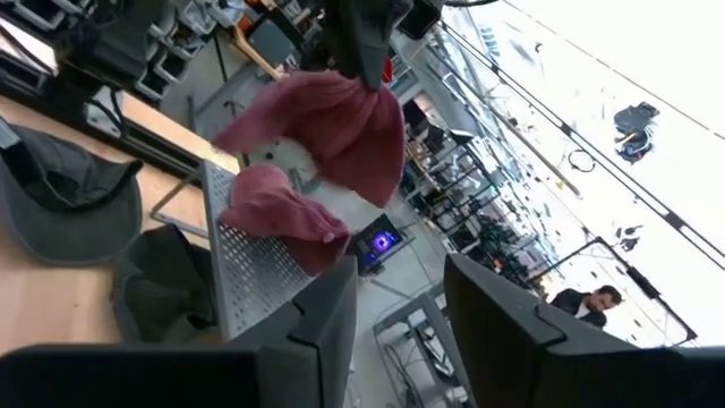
Q: Camera distance of the point at 701,57? No need to be exact. Write numbers in words.
A: Two thousand eight hundred seventy-three millimetres.
Q: How far does the camera sit from the point at 165,278? No need to be exact. Write numbers in words.
A: Five hundred two millimetres.
Q: From the camera, how far is the point at 672,143? No need to be exact. Write numbers in words.
A: Three thousand ninety-eight millimetres.
Q: Is it the point at 604,245 or the point at 101,330 that's farther from the camera?
A: The point at 604,245.
Q: Depth estimate for the point at 90,283, please. No need to be exact. Write numbers in words.
A: Four hundred thirty-three millimetres.
